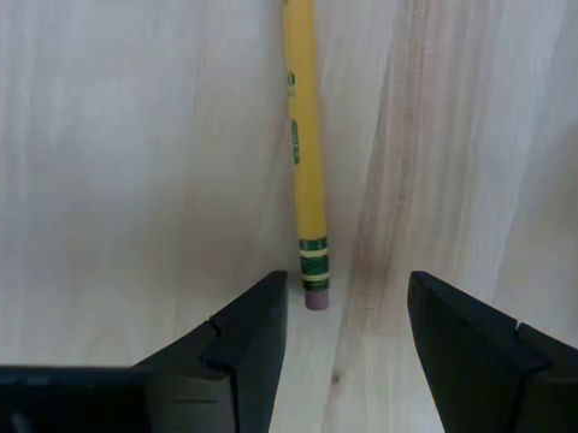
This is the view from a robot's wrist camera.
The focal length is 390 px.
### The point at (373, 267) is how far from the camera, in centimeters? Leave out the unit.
11.1

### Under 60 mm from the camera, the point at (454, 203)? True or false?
false

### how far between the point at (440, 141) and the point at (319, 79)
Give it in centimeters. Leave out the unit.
3.7

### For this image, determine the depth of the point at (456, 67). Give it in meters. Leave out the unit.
0.102

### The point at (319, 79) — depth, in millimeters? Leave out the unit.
98

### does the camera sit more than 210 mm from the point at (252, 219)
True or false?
false

